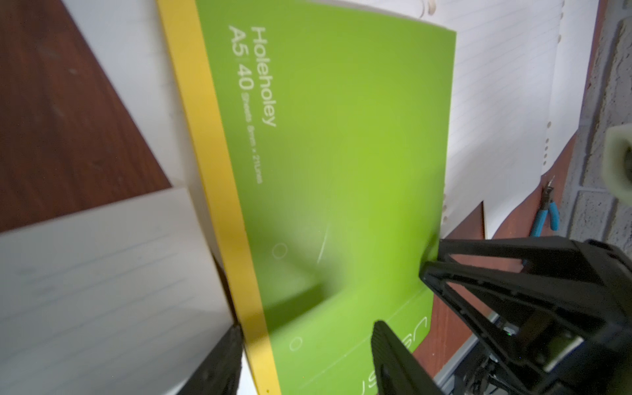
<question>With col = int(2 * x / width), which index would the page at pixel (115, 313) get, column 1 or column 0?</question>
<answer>Column 0</answer>
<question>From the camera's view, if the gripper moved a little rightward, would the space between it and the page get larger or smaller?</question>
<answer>Larger</answer>
